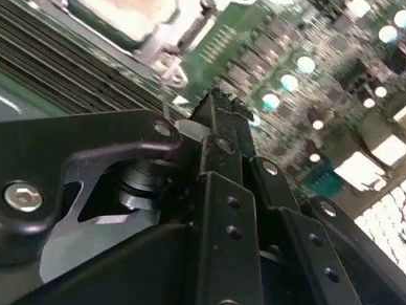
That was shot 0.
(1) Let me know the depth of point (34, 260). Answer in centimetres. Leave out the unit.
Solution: 7.1
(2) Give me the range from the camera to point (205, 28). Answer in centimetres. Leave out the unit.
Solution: 20.3
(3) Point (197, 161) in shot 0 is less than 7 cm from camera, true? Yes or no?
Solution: no
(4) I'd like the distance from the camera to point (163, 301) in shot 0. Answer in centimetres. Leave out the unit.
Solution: 6.9
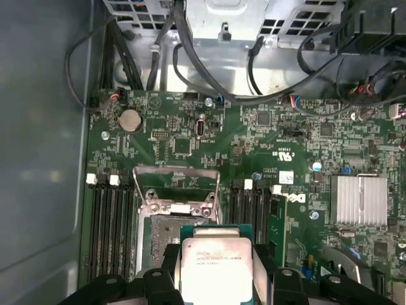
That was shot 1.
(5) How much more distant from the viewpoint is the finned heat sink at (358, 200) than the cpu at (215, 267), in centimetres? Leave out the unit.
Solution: 6.4
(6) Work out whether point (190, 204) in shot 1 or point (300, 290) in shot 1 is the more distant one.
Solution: point (190, 204) in shot 1
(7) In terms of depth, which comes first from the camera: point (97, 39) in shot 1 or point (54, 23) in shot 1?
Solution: point (54, 23) in shot 1
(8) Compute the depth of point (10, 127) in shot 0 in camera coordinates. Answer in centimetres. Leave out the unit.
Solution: 8.1
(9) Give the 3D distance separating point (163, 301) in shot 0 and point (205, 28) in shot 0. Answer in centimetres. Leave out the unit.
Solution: 15.9
